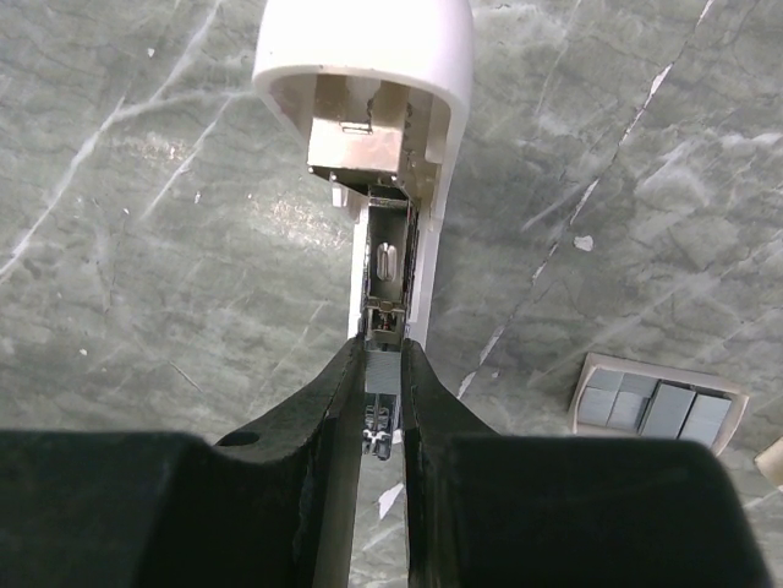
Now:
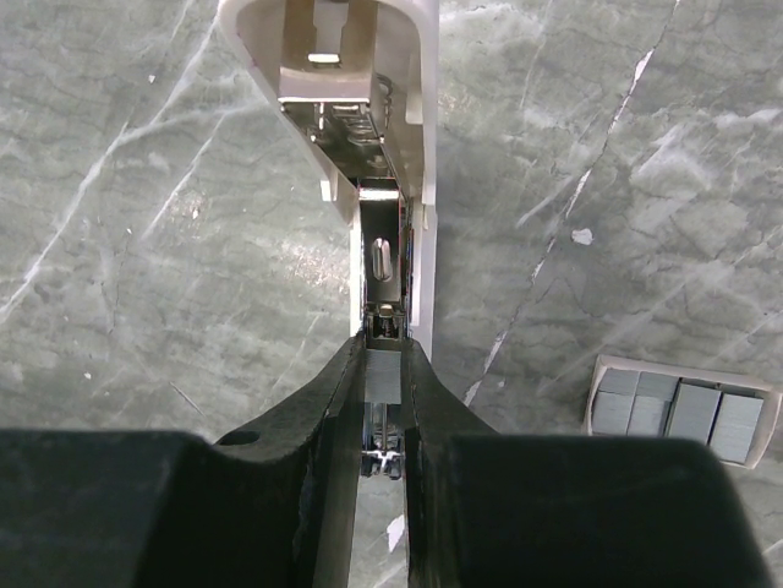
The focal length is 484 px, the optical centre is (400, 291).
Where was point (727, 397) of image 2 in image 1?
[700, 397]
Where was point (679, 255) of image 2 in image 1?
[672, 265]
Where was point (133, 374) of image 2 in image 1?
[132, 352]
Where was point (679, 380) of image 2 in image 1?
[659, 380]
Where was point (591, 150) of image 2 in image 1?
[601, 160]
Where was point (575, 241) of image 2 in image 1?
[577, 247]
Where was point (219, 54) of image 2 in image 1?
[226, 32]
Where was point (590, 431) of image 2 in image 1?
[575, 422]
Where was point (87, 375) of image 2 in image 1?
[83, 351]
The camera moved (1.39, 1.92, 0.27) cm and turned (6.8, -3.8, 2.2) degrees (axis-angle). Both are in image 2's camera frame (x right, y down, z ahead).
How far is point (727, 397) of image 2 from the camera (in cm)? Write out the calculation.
Same point in image 1: (700, 397)
Lens distortion: small
Corrected for the turn = (700, 397) rotated by (-6.8, 3.8, -2.2) degrees = (763, 452)
Shift in y = 452 - 397 = 55 px
Pixels from centre = 452 - 291 = 161 px
Depth = (focal length * move down - pixels from centre * move ahead) / shift = (484 * 1.92 - 161 * 0.27) / 55 = (929.28 - 43.47) / 55 = 885.81 / 55 = 16.1 cm
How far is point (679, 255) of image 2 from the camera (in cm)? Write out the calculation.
Same point in image 1: (672, 265)
Lens distortion: small
Corrected for the turn = (672, 265) rotated by (-6.8, 3.8, -2.2) degrees = (716, 311)
Shift in y = 311 - 255 = 56 px
Pixels from centre = 311 - 291 = 20 px
Depth = (focal length * move down - pixels from centre * move ahead) / shift = (484 * 1.92 - 20 * 0.27) / 56 = (929.28 - 5.4) / 56 = 923.88 / 56 = 16.5 cm
